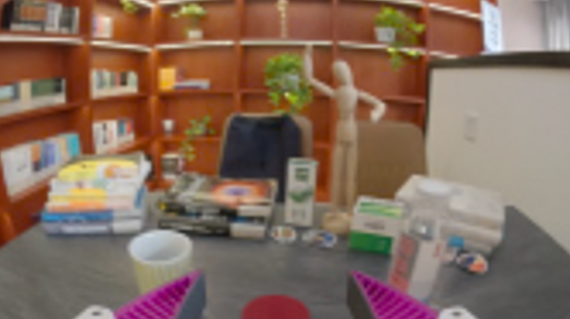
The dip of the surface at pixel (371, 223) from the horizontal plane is 88 degrees.
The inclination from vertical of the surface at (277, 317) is 90 degrees.
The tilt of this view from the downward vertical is 75 degrees.
